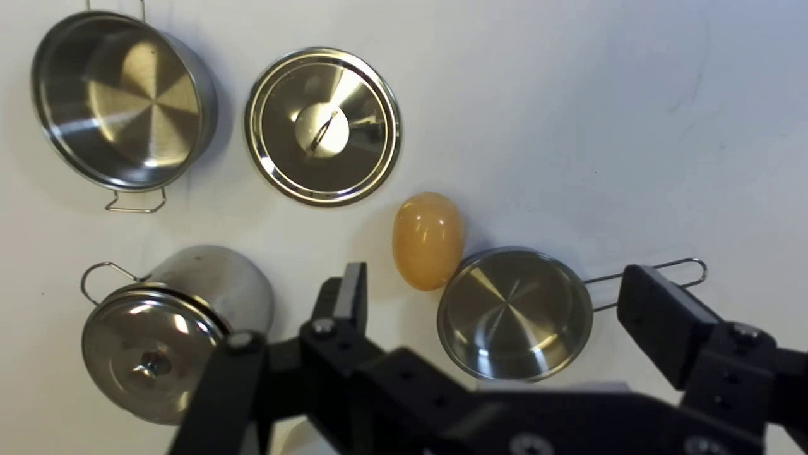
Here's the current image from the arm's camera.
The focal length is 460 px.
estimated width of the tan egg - 1.7 inches
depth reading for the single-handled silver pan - 11.8 inches
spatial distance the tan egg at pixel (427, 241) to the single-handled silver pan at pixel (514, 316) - 3.2 inches
